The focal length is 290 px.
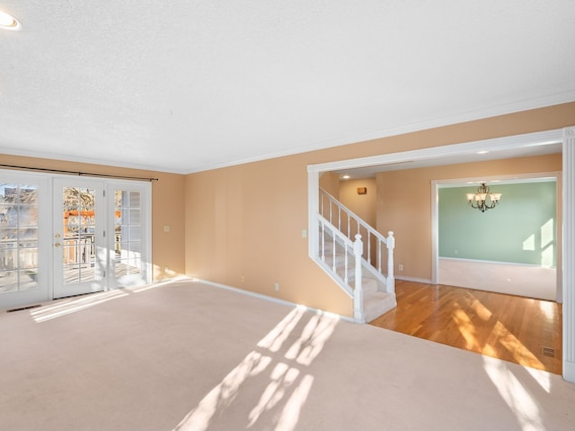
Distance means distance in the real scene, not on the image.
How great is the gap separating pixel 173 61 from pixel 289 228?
306 centimetres

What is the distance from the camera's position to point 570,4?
59.9 inches

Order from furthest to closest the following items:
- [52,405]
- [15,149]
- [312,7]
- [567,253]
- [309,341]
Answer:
1. [15,149]
2. [309,341]
3. [567,253]
4. [52,405]
5. [312,7]

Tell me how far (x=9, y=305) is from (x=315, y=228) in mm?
4865

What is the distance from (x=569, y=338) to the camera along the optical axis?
2.57 m

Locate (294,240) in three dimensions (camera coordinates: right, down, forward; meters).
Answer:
(0.10, 0.39, 4.54)

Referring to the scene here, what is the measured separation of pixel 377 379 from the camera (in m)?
2.52

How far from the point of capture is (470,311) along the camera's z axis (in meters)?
4.40

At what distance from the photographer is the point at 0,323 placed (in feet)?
11.9

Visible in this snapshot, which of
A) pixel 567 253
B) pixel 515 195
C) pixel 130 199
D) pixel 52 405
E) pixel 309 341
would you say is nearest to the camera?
pixel 52 405

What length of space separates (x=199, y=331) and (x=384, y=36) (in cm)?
346

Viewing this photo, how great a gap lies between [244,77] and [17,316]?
457 cm

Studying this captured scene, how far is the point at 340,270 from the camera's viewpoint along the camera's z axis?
4.61 m

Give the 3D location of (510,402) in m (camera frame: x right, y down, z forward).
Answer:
(1.69, 1.41, 2.26)

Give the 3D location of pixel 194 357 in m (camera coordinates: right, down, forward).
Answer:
(-0.92, 1.41, 2.84)

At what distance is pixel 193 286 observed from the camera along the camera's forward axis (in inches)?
224

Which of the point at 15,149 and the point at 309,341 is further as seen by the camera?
the point at 15,149

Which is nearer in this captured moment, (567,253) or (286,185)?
(567,253)

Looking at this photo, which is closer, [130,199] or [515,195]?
[130,199]

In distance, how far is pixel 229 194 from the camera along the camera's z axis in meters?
5.51

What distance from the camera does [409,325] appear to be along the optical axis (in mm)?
3829

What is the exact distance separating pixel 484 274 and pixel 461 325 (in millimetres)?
4105

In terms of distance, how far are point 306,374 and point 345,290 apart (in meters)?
1.63
